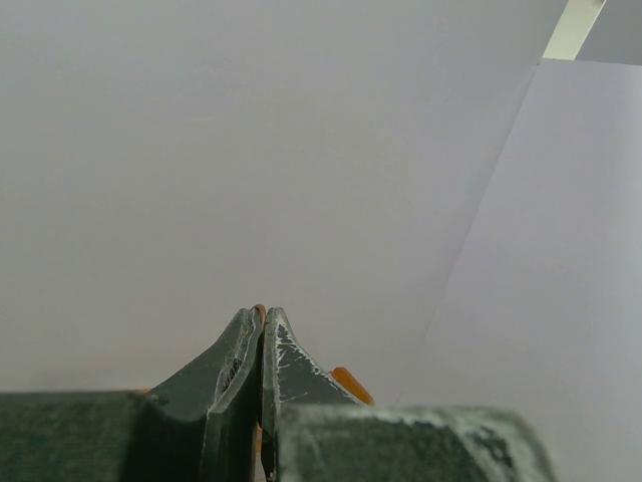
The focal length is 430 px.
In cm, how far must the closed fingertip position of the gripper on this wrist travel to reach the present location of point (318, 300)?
60.8

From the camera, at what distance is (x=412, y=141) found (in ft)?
2.391

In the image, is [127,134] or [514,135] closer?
[127,134]

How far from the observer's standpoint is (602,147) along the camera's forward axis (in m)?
0.746

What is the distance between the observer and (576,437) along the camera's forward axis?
73.5 cm

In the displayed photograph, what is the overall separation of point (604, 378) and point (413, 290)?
1.100 ft

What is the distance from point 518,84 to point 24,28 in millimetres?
780

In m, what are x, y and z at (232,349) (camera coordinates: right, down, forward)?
(-0.021, 0.026, 0.099)

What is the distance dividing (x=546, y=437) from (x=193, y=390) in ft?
2.844

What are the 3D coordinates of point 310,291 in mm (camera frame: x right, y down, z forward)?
(-20, 86, 731)

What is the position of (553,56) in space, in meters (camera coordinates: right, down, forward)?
(0.437, -0.348, 0.851)

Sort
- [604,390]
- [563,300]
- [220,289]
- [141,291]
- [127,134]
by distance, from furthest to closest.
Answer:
[563,300]
[604,390]
[220,289]
[141,291]
[127,134]

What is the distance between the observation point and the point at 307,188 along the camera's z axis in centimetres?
64.8

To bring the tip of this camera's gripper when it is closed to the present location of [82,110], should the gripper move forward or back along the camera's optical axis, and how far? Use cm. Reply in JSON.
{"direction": "forward", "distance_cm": 30.2}

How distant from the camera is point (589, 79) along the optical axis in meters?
0.772

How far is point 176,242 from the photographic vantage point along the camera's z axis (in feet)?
1.852

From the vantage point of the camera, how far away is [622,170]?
0.722m

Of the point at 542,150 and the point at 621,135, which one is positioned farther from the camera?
the point at 542,150

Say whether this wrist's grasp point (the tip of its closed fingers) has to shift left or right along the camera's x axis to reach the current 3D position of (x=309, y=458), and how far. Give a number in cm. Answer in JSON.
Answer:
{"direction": "right", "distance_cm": 1.9}

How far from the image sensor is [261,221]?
624 mm

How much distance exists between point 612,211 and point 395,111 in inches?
15.18

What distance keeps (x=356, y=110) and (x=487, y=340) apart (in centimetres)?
52.7

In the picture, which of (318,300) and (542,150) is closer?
(318,300)

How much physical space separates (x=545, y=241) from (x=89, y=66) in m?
0.764

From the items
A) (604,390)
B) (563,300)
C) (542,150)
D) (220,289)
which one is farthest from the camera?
(542,150)

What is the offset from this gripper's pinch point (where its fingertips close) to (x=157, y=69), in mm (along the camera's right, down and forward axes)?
(-165, -220, 328)

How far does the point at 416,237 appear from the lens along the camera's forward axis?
0.828 meters
